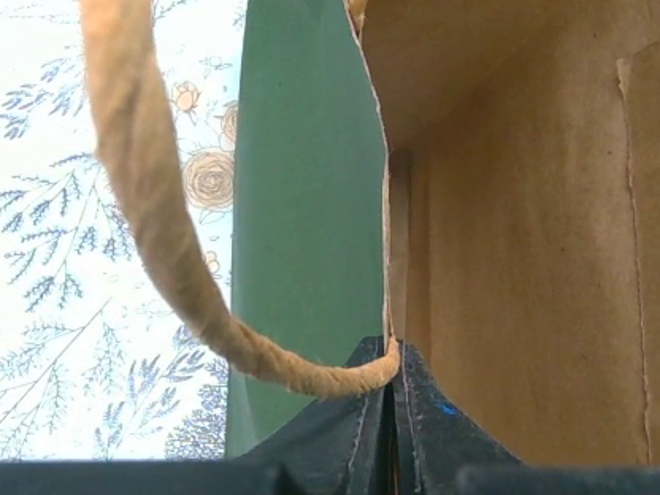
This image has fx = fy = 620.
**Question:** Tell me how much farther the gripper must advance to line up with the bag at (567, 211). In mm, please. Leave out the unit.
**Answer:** 88

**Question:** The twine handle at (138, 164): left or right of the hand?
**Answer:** left

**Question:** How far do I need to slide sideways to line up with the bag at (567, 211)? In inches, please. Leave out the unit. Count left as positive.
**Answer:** -2.6

